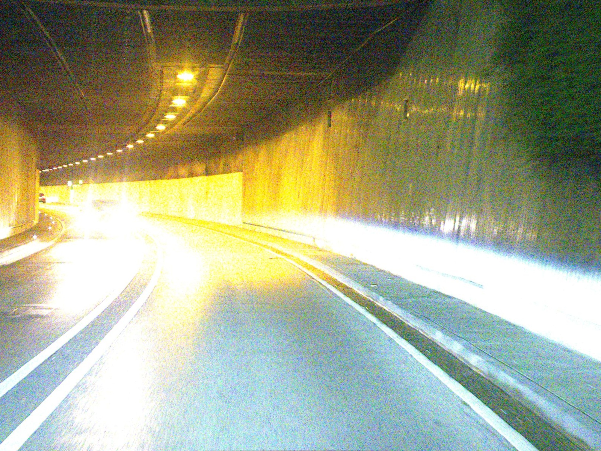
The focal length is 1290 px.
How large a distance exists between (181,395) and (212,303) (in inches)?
353

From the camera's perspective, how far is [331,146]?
1444 inches

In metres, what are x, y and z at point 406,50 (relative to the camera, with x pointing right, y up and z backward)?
(2.03, 3.30, -24.50)

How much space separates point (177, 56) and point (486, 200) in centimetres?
1587

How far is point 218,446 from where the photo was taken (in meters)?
8.10

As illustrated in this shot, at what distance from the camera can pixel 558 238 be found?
1279 centimetres

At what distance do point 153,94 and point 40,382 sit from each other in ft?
99.6

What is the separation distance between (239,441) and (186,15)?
55.6 ft

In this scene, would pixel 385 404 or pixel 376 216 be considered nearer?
pixel 385 404

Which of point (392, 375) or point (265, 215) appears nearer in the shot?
point (392, 375)

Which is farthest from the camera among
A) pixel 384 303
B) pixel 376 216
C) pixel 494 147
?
pixel 376 216

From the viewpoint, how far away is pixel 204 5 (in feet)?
76.1

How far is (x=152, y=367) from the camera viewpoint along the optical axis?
471 inches

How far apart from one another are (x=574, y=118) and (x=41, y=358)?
5.57 metres

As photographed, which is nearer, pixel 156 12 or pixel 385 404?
pixel 385 404

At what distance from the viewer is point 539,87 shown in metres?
10.7

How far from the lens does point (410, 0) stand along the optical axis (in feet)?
69.1

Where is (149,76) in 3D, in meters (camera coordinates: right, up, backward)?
(-4.14, 4.07, -35.34)

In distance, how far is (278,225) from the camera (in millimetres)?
50821

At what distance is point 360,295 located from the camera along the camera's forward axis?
21502 millimetres

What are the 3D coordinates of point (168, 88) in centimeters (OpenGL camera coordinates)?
(-409, 420, -3980)

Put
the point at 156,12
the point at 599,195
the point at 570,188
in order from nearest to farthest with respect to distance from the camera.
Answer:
the point at 599,195 → the point at 570,188 → the point at 156,12

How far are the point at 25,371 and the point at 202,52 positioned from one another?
19.5m
